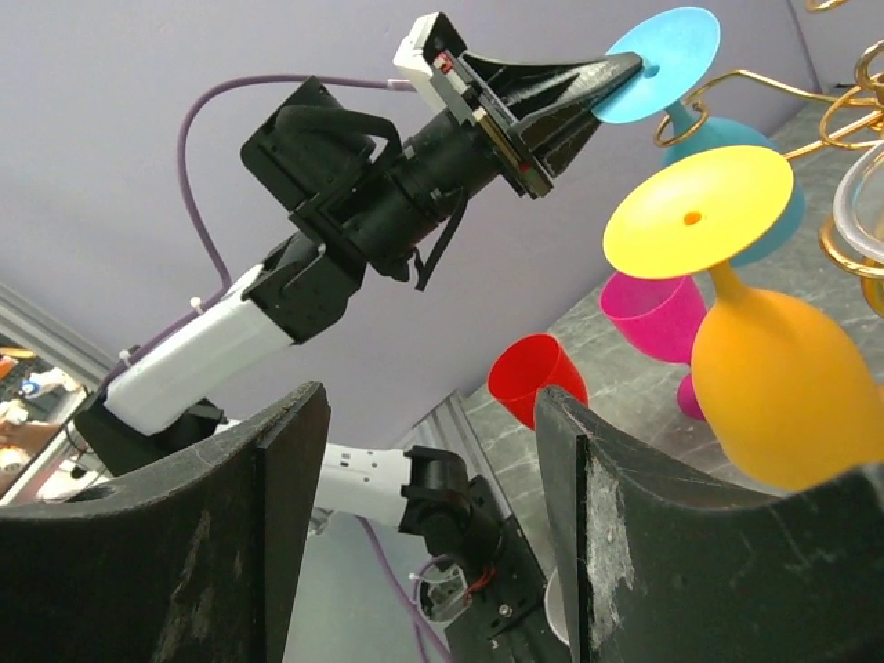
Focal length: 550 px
[INFO] sensor-to-yellow goblet distance (centimetres): 24
[INFO] the yellow goblet left/right of gripper: right
